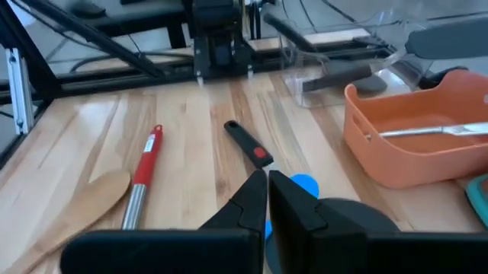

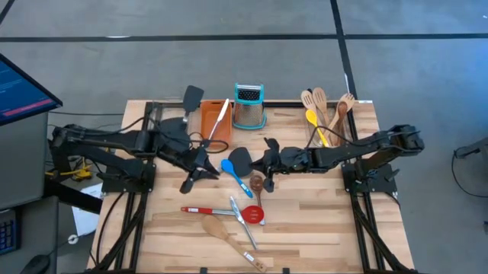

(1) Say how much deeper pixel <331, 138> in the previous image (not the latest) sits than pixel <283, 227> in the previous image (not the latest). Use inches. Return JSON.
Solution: {"answer_in": 12.2}
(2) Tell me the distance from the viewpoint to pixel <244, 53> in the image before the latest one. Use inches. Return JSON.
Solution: {"answer_in": 21.0}
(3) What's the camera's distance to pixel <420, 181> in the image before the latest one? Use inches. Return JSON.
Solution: {"answer_in": 11.6}
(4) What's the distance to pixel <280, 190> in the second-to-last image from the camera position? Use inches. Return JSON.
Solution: {"answer_in": 3.2}
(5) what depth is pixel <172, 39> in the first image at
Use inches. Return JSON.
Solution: {"answer_in": 31.0}
